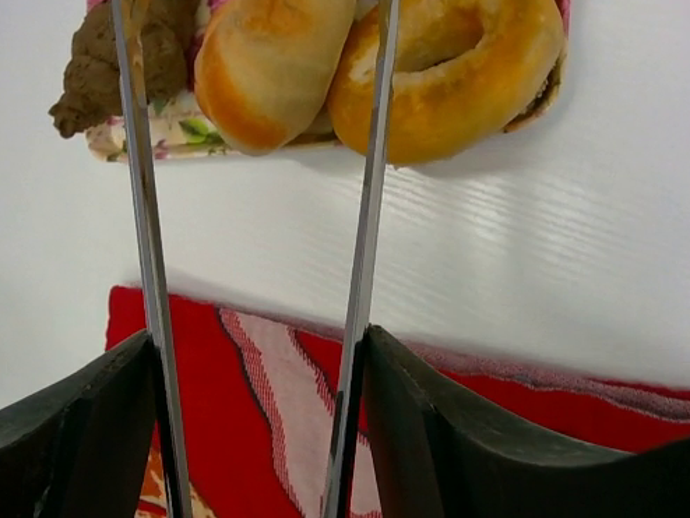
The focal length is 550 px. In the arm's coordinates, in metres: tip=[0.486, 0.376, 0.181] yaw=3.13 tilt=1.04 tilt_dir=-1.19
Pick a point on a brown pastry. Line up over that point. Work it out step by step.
Brown pastry: pixel (90, 99)
Spot straight below the gripper: (429, 316)
Error right in the picture ≈ -0.160 m
Error up in the picture ≈ 0.117 m
Picture right, in the arm's axes = (cos(yaw), sin(yaw)) = (cos(3.13), sin(3.13)) = (-1.000, 0.012)
Picture up, in the arm's axes = (-sin(yaw), cos(yaw)) = (-0.012, -1.000)
Move = error right × picture right + error up × picture up = -0.160 × (-1.000, 0.012) + 0.117 × (-0.012, -1.000) = (0.159, -0.119) m
New position = tip + move = (0.486, 0.376) + (0.159, -0.119) = (0.645, 0.257) m
Distance to move = √(0.159² + (-0.119)²) = 0.199 m
Lined up already (within 0.02 m)? 0.199 ≥ 0.02, so no
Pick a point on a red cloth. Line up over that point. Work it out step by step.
Red cloth: pixel (257, 379)
Spot straight below the gripper: (429, 316)
Error right in the picture ≈ -0.097 m
Error up in the picture ≈ -0.036 m
Picture right, in the arm's axes = (cos(yaw), sin(yaw)) = (cos(3.13), sin(3.13)) = (-1.000, 0.012)
Picture up, in the arm's axes = (-sin(yaw), cos(yaw)) = (-0.012, -1.000)
Move = error right × picture right + error up × picture up = -0.097 × (-1.000, 0.012) + (-0.036) × (-0.012, -1.000) = (0.097, 0.035) m
New position = tip + move = (0.486, 0.376) + (0.097, 0.035) = (0.583, 0.411) m
Distance to move = √(0.097² + 0.035²) = 0.103 m
Lined up already (within 0.02 m)? 0.103 ≥ 0.02, so no
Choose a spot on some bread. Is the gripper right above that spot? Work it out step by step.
Bread: pixel (273, 43)
Spot straight below the gripper: (429, 316)
Error right in the picture ≈ -0.033 m
Error up in the picture ≈ 0.111 m
Picture right, in the arm's axes = (cos(yaw), sin(yaw)) = (cos(3.13), sin(3.13)) = (-1.000, 0.012)
Picture up, in the arm's axes = (-sin(yaw), cos(yaw)) = (-0.012, -1.000)
Move = error right × picture right + error up × picture up = -0.033 × (-1.000, 0.012) + 0.111 × (-0.012, -1.000) = (0.032, -0.111) m
New position = tip + move = (0.486, 0.376) + (0.032, -0.111) = (0.518, 0.265) m
Distance to move = √(0.032² + (-0.111)²) = 0.116 m
Lined up (within 0.02 m)? 0.116 ≥ 0.02, so no
